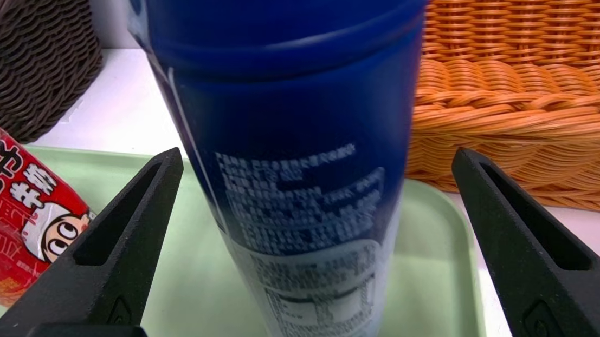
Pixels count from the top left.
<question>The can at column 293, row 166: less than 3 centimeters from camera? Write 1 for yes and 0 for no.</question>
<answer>0</answer>
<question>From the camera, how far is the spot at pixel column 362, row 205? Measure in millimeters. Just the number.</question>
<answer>64</answer>
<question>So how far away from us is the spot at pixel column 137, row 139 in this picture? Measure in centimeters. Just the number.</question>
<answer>26.9</answer>
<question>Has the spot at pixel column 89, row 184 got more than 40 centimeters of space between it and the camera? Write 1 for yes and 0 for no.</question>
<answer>0</answer>
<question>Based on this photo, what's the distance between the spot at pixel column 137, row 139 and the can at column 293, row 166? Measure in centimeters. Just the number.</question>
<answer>25.1</answer>
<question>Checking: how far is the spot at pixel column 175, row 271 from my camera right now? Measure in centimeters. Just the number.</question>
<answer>18.5</answer>
